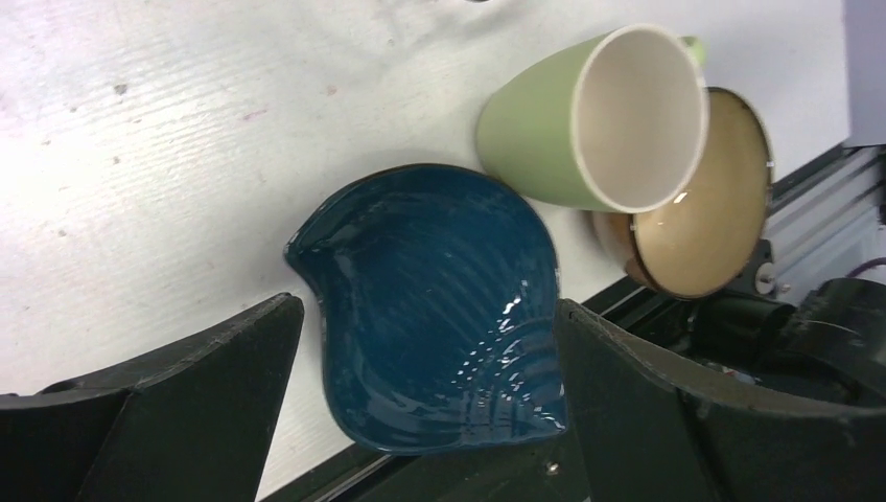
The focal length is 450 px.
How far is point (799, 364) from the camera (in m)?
0.285
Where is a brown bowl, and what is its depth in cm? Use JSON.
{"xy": [681, 246], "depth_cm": 32.2}
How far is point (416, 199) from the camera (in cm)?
23.5
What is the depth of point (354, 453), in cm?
27.9
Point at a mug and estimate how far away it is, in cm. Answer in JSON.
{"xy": [591, 126], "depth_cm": 25.0}
